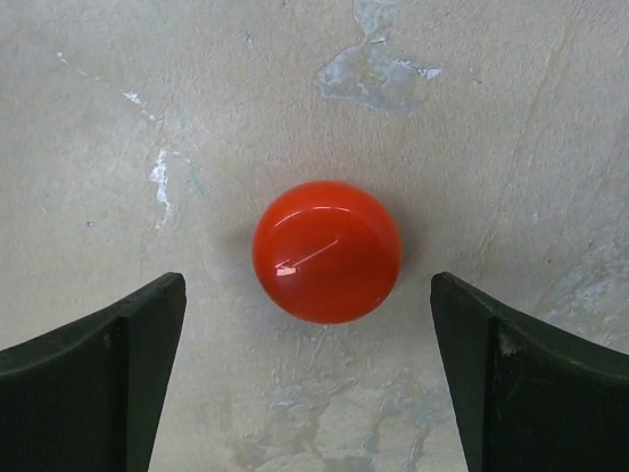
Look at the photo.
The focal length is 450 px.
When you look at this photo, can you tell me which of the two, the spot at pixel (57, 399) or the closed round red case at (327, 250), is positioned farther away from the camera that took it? The closed round red case at (327, 250), I'd say.
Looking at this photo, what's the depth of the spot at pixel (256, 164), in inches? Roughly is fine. Approximately 6 inches.
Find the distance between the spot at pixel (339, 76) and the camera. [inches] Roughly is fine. Maybe 6 inches.
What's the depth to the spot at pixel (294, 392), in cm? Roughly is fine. Somewhere near 19 centimeters.
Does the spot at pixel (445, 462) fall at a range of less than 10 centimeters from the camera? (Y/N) N
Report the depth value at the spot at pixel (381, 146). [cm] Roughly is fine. Approximately 15 centimeters.
